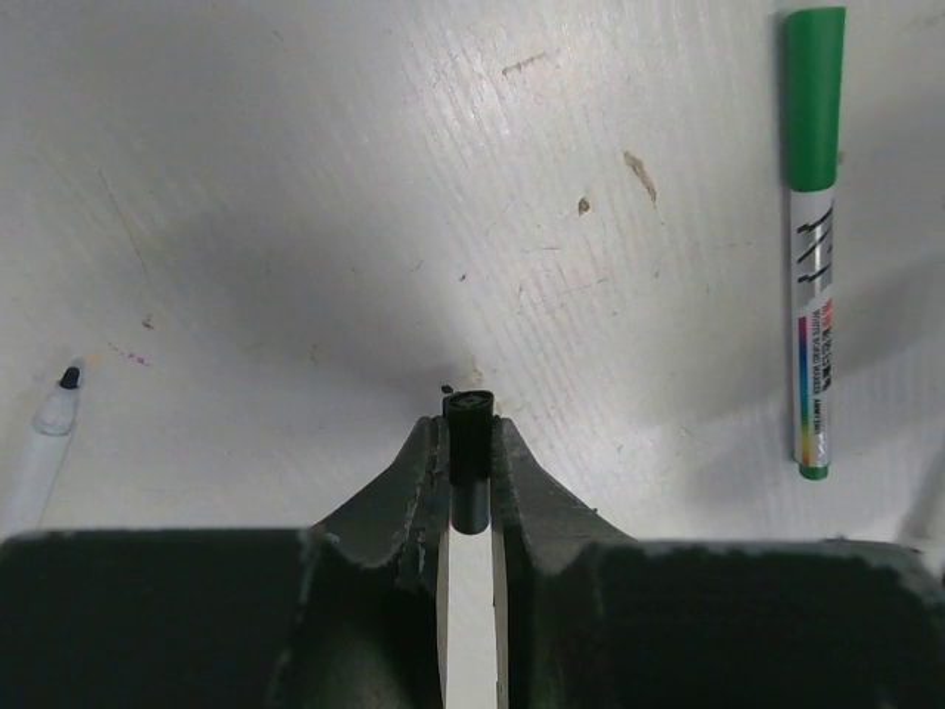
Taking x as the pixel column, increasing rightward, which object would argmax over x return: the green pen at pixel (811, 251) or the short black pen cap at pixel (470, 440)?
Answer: The green pen.
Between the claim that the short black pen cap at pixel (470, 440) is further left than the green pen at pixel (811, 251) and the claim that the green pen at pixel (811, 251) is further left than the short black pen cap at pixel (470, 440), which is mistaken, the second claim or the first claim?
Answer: The second claim.
